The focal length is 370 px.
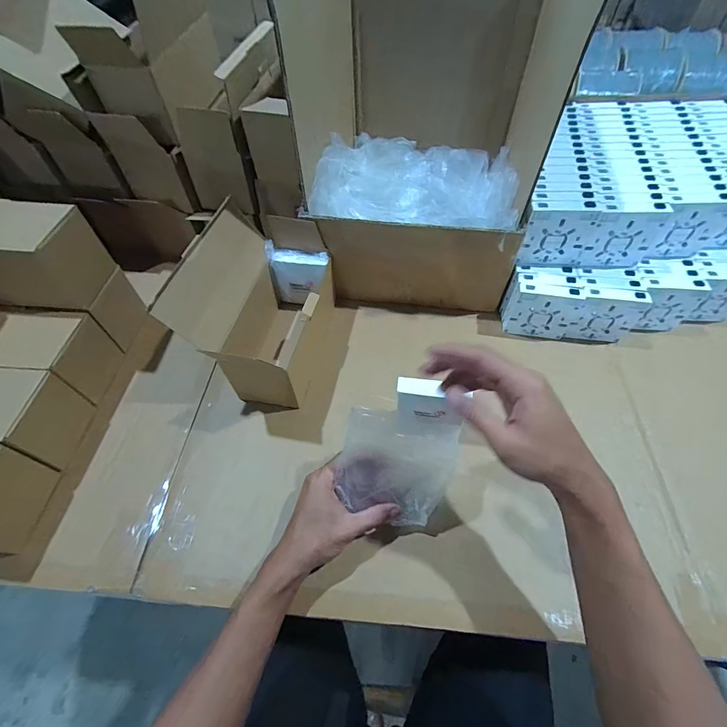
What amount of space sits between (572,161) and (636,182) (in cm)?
8.7

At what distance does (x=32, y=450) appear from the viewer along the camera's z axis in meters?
0.42

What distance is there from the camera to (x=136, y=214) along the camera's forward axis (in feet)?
2.01

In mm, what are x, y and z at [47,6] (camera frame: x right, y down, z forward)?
(-443, -498, 534)

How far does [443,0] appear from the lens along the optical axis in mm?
546

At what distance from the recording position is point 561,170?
521 millimetres

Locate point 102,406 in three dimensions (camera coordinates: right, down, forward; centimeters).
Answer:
(-36.7, 6.1, 52.5)

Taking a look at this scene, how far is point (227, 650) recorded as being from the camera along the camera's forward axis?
1.056 ft

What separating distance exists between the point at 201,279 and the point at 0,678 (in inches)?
46.85

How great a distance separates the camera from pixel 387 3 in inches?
21.69

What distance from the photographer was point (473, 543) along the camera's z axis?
0.40 metres

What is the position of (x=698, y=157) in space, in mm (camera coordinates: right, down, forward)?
(472, -289, 529)

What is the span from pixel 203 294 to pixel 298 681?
474 millimetres

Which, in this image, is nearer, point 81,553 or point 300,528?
point 300,528

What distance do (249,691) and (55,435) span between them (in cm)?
36.3

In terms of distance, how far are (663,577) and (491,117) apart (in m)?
0.69

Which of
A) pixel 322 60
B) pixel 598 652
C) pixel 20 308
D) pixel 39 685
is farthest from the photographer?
pixel 39 685

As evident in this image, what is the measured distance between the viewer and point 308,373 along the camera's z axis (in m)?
0.54

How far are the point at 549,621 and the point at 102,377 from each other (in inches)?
24.29

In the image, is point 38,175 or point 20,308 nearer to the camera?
point 20,308

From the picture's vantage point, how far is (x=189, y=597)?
39.8cm

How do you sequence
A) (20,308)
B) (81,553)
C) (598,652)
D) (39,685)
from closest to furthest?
(598,652)
(81,553)
(20,308)
(39,685)

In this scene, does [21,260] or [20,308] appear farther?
[20,308]
